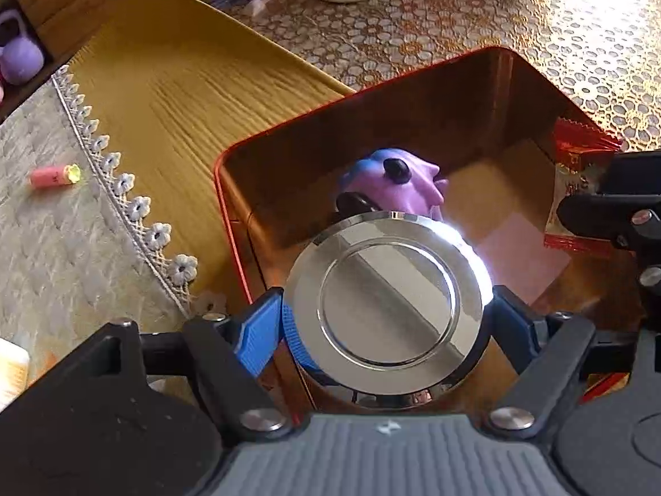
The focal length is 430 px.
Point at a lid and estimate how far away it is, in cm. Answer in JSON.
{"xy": [387, 297], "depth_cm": 13.3}
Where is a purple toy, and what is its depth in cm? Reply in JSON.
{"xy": [393, 179], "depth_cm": 19.0}
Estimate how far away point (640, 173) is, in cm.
14.1
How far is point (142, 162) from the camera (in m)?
0.30
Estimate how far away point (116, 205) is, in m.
0.28
